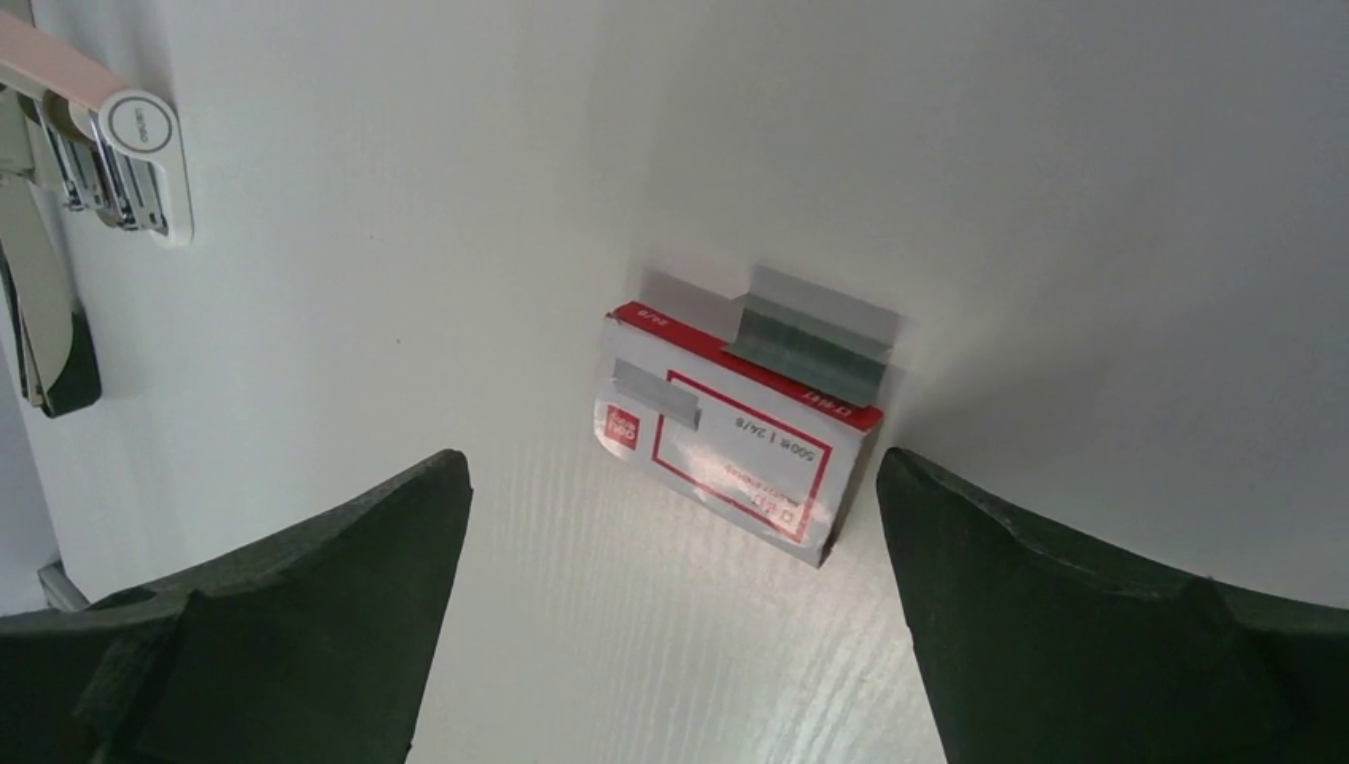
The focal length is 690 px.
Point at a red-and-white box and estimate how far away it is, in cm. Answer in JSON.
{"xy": [737, 436], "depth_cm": 15.7}
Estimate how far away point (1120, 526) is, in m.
0.130
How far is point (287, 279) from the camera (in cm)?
26.3
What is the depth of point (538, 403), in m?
0.207
